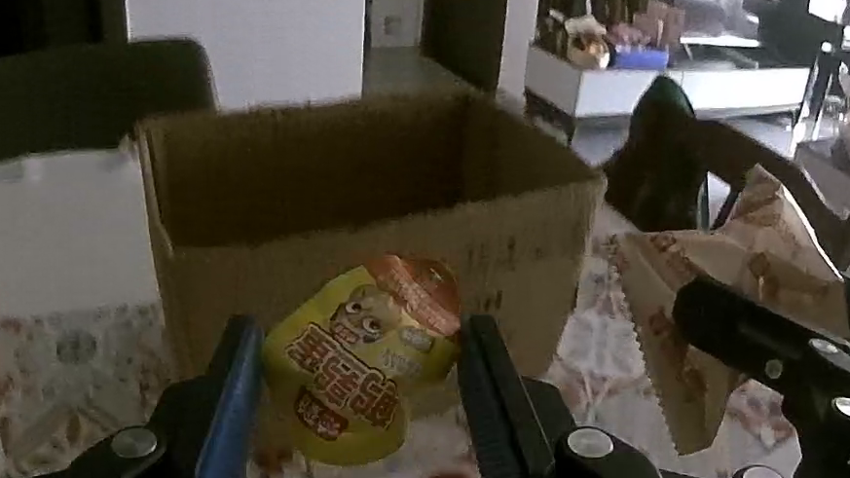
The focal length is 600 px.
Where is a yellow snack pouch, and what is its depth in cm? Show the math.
Position in the image: (380, 328)
Edges: (276, 404), (459, 321)
Size in the image = √((459 − 276)² + (404 − 321)²) = 201 px
True size ≈ 4.0 cm
Depth = focal length × true size ÷ size in the image = 600 × 4.0 ÷ 201 = 11.9 cm
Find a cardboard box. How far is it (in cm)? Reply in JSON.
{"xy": [267, 201], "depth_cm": 39.0}
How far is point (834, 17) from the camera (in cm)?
280.4
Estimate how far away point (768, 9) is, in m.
2.933
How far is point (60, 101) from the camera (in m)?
0.653
